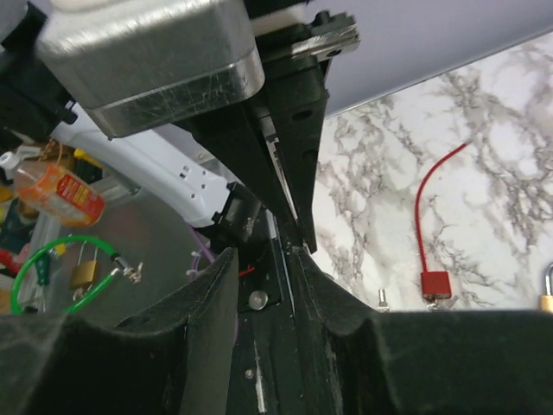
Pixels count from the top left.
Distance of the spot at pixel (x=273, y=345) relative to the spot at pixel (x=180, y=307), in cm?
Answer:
I'd say 42.1cm.
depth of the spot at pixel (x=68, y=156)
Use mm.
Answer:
The spot at pixel (x=68, y=156) sits about 1897mm away.
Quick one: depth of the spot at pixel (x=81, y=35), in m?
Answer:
It's roughly 0.061m from the lens.
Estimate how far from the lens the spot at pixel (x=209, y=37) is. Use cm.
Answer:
About 6.5cm from the camera.
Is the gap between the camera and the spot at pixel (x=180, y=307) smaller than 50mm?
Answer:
no
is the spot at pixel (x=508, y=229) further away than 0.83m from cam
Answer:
no
